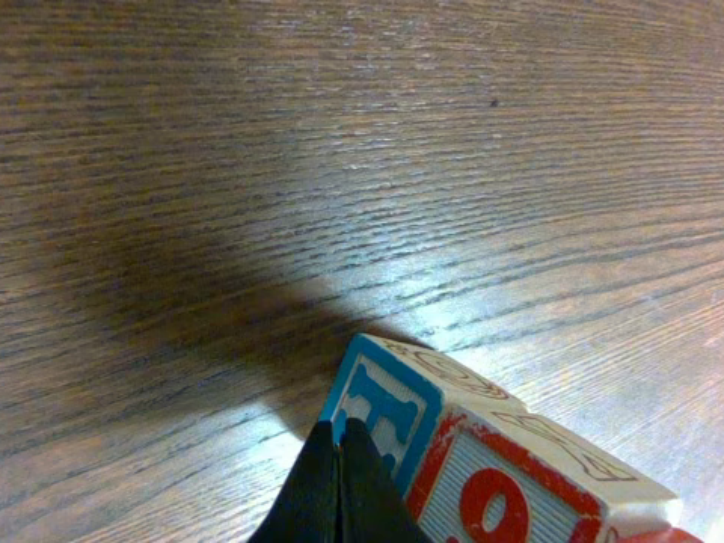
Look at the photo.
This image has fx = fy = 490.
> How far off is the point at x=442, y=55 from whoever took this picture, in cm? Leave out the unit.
10.5
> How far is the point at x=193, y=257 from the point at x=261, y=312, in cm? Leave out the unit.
1.8
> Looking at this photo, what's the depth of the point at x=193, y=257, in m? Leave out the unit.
0.086
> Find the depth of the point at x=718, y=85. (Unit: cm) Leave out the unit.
17.7
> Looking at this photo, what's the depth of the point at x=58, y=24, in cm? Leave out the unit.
6.6
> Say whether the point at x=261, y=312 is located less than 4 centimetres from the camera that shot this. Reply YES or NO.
NO
